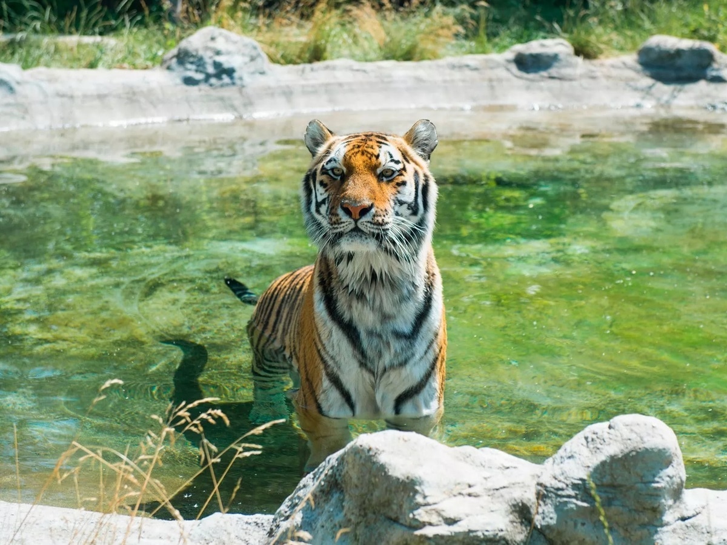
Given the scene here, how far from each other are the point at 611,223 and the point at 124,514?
4.90 meters

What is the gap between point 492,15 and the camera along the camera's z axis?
55.4 feet

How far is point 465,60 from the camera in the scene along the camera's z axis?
1275 cm

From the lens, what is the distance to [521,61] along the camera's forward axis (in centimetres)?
1291

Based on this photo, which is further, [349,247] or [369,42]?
[369,42]

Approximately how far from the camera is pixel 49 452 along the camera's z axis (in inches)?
155

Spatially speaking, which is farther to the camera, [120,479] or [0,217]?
[0,217]

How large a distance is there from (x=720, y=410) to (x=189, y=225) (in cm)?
422

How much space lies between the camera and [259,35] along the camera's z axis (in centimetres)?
1352

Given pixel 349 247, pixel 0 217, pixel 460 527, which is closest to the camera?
pixel 460 527

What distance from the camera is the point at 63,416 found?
14.1ft

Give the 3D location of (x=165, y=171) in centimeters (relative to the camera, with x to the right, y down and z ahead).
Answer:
(-183, -93, 894)

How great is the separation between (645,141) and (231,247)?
17.9 feet

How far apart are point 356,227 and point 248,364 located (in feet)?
5.49

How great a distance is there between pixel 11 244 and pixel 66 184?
68.3 inches

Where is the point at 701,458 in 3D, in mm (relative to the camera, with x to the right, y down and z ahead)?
(1355, 748, 3898)

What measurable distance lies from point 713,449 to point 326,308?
67.3 inches

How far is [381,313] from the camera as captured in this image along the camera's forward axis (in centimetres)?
359

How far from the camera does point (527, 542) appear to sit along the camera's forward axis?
7.86ft

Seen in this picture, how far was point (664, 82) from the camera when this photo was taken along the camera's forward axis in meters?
13.0

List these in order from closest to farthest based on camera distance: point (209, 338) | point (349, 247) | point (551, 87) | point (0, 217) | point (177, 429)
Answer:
point (349, 247) < point (177, 429) < point (209, 338) < point (0, 217) < point (551, 87)

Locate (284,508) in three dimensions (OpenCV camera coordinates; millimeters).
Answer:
(-216, 647, 2658)

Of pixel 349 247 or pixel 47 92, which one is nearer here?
pixel 349 247
